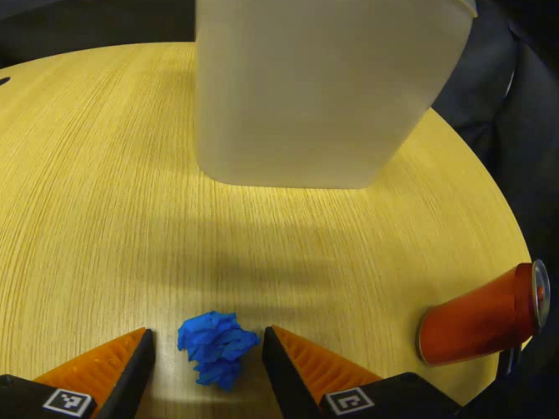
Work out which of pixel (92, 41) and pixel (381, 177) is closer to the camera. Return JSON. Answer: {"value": "pixel (381, 177)"}
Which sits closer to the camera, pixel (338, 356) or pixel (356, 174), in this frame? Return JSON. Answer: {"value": "pixel (338, 356)"}
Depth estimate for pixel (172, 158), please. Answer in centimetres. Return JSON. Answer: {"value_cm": 19.6}
